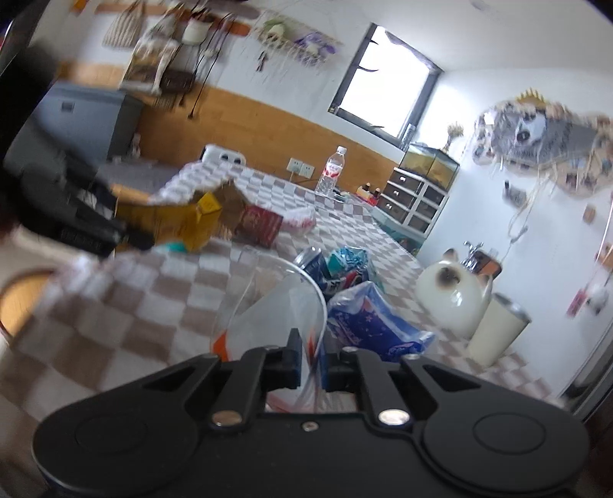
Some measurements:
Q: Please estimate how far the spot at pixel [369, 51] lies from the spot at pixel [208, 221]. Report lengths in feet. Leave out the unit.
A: 6.5
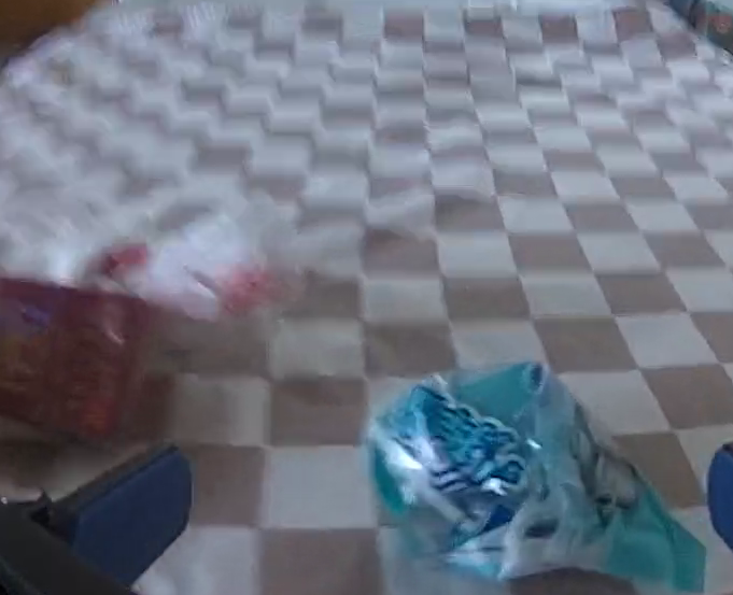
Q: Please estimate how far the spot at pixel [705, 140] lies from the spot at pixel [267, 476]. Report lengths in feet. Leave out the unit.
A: 1.4
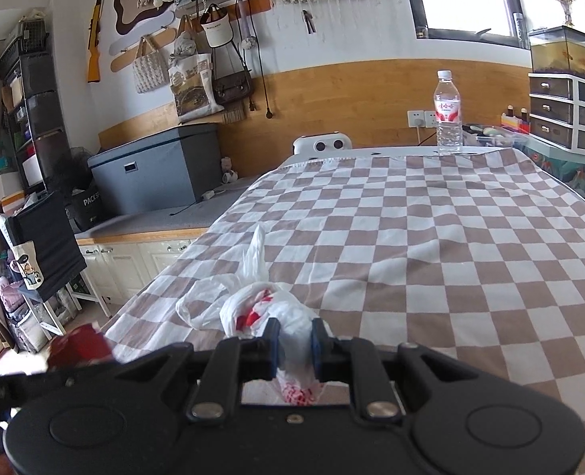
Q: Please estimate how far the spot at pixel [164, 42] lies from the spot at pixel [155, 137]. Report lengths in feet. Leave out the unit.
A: 2.3
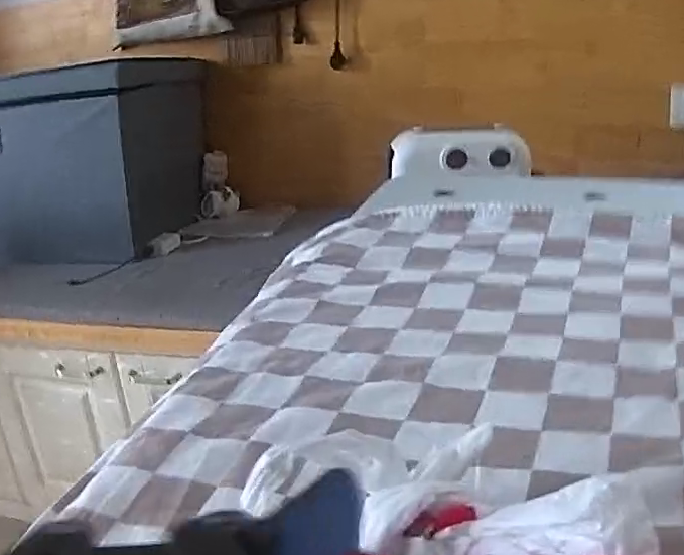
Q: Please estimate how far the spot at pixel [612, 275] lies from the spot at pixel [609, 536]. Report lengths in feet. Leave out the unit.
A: 1.3
